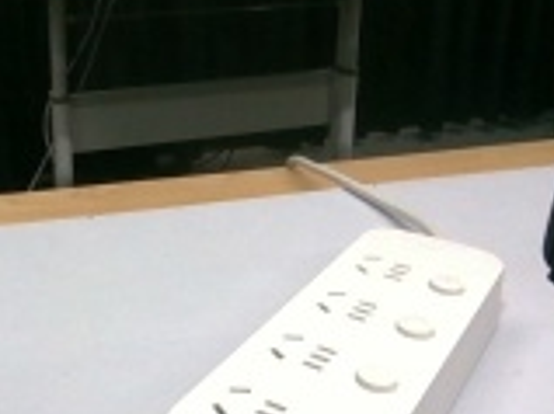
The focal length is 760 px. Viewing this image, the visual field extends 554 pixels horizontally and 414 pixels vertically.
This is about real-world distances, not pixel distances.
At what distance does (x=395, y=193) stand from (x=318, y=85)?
158.0 centimetres

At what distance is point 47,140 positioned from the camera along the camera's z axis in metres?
2.079

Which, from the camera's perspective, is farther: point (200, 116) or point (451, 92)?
point (451, 92)

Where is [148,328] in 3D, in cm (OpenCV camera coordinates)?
(-6.4, 6.0, 37.1)

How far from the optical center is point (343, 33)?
205.5 centimetres

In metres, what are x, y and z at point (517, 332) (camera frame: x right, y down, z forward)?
(0.111, 0.059, 0.397)

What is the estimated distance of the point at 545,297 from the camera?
429mm

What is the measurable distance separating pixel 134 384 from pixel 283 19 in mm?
2312

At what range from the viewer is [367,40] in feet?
9.240

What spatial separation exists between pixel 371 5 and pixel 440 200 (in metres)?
2.348

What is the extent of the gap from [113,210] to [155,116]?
4.781ft

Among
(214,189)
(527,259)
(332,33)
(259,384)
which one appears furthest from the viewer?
(332,33)

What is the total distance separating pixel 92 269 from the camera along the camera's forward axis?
421 millimetres

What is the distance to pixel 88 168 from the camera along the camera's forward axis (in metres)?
2.372

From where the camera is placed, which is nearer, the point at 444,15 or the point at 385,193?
the point at 385,193

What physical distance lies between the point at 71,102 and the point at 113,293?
1.548 metres

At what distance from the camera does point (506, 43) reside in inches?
116.81

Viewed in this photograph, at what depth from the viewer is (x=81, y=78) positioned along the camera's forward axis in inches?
94.23

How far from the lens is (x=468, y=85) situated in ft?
9.792

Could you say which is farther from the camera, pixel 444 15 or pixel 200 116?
pixel 444 15

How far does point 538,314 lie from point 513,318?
0.57 inches

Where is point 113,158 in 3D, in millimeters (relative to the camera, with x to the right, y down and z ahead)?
(-529, -156, 2395)

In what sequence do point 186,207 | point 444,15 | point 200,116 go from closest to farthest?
1. point 186,207
2. point 200,116
3. point 444,15
